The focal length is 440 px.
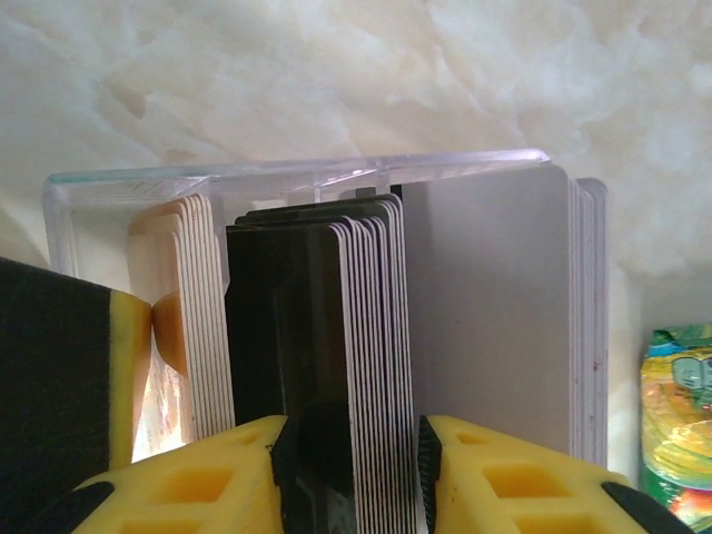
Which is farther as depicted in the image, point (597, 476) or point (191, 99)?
point (191, 99)

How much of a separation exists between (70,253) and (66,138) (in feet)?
0.109

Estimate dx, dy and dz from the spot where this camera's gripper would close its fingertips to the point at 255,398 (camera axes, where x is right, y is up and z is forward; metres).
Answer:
(-0.024, 0.006, 0.006)

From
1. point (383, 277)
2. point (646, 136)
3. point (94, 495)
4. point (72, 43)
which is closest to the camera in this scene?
point (94, 495)

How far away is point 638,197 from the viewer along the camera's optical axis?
0.168 meters

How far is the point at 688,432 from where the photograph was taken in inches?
6.29

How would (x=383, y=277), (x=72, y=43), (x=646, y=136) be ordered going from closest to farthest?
(x=383, y=277) < (x=72, y=43) < (x=646, y=136)

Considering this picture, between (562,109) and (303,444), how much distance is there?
0.145m

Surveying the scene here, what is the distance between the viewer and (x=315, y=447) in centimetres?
8.8

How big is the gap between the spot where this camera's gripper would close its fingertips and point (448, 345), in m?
0.027

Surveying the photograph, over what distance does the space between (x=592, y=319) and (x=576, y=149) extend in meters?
0.104

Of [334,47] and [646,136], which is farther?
[646,136]

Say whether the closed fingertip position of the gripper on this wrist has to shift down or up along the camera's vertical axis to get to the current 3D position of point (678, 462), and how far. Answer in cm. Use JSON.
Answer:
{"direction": "down", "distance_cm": 3.6}

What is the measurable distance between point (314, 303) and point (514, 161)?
10.6 cm

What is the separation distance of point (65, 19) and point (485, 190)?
0.127m

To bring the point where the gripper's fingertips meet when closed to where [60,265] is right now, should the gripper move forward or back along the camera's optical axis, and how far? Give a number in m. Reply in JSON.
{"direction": "forward", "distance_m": 0.034}

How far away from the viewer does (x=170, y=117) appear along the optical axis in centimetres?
13.0

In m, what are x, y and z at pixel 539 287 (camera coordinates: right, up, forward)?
(0.034, -0.003, 0.081)

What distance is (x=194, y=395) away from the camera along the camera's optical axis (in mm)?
83

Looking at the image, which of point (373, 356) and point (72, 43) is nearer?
point (373, 356)

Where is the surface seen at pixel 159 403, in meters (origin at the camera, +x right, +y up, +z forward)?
(-0.060, -0.040, 0.132)

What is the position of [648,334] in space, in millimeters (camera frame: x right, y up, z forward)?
(118, -25, 175)

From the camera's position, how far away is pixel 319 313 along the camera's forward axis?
0.082 metres

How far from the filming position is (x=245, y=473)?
0.067 metres

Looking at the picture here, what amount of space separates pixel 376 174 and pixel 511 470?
0.329 ft

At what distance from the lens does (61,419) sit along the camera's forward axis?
0.214 feet

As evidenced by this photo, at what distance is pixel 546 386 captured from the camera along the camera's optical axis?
0.082 m
